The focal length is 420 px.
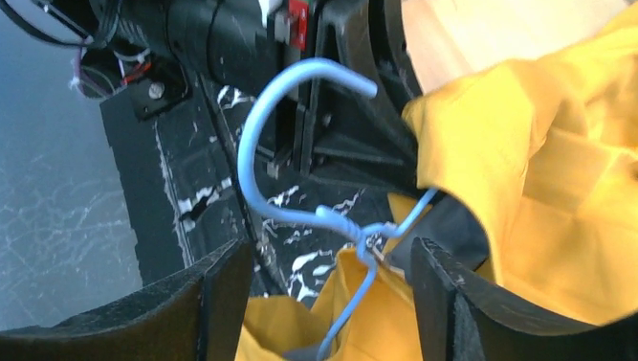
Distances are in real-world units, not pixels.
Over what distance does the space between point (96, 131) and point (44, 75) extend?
5.30 inches

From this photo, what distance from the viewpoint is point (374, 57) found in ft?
0.647

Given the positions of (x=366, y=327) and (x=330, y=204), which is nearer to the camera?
(x=366, y=327)

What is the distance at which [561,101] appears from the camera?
0.212 m

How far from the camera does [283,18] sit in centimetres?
15.7

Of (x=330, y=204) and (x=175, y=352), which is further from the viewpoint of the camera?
(x=330, y=204)

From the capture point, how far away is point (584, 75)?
223 mm

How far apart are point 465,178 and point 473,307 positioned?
0.249 feet

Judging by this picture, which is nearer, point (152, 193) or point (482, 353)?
point (482, 353)

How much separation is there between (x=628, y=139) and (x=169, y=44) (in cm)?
29.2

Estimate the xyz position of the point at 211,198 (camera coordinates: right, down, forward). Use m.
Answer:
(-0.105, 0.018, 0.420)

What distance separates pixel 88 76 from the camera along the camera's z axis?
523 millimetres

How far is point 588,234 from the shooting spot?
244 millimetres

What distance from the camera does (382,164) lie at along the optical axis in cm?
20.6

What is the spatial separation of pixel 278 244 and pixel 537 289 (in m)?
0.219

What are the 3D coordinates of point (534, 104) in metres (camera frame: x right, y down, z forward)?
(0.102, -0.036, 0.190)

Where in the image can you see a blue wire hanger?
(248, 150)

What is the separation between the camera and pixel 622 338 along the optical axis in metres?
0.036
